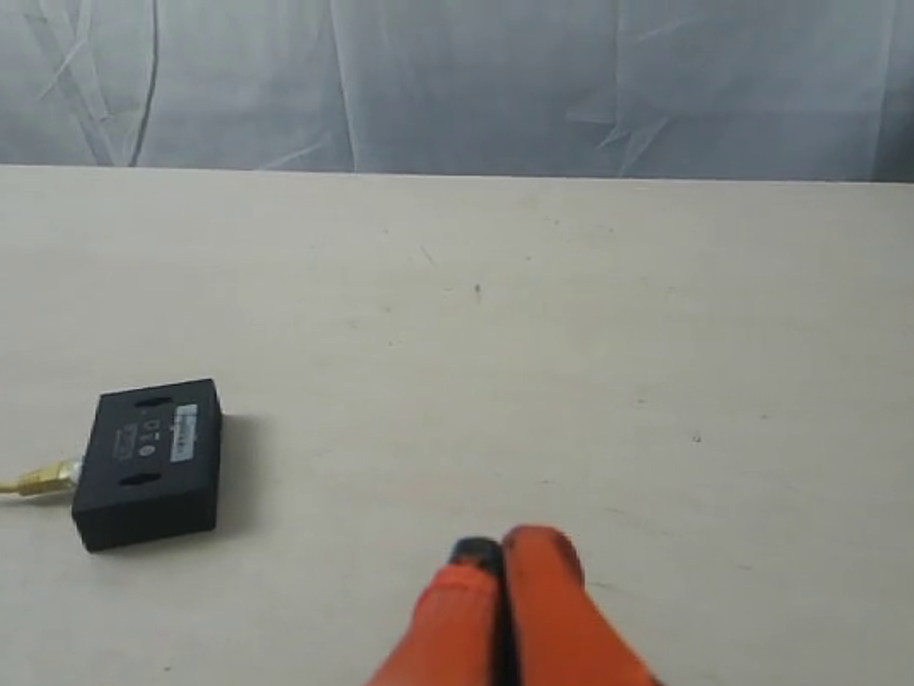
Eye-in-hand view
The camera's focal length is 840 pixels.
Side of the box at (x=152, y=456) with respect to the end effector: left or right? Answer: left
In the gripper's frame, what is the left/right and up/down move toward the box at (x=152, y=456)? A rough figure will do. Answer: left: 15cm, then down: 9cm
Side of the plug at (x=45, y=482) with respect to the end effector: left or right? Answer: left
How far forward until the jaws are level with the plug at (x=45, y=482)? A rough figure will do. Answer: 24cm
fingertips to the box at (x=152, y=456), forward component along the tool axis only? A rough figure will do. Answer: 24cm
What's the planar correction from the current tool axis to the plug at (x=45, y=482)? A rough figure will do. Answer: left: 20cm, then down: 11cm
